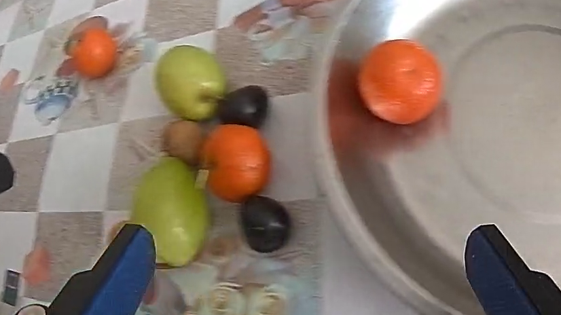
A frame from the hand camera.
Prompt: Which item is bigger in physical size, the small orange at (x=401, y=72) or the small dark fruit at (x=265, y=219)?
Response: the small orange

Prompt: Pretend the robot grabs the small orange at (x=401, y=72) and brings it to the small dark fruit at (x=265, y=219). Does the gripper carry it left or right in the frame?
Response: left

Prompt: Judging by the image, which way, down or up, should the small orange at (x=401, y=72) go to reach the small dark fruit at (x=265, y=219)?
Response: down

